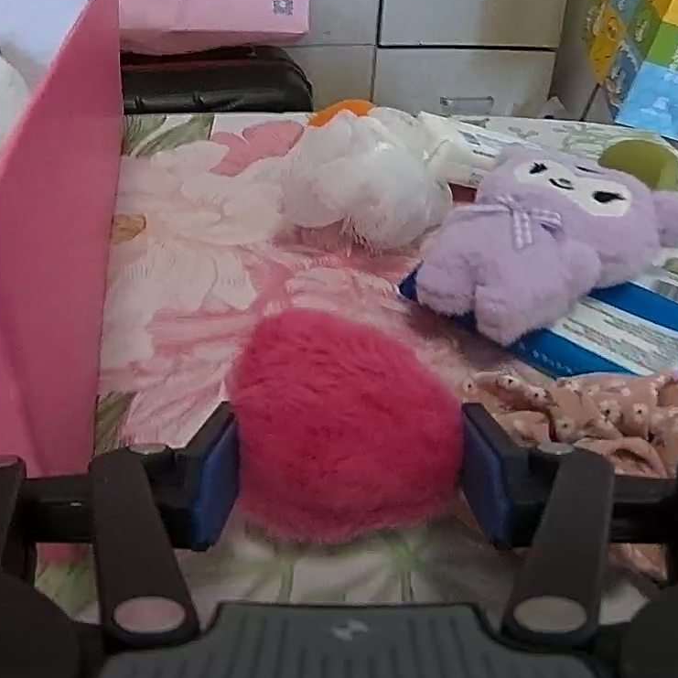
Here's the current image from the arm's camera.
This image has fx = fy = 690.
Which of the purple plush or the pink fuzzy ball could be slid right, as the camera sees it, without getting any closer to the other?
the purple plush

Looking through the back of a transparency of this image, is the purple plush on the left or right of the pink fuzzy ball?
left

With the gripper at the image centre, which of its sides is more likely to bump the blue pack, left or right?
right

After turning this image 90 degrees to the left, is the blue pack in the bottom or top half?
top

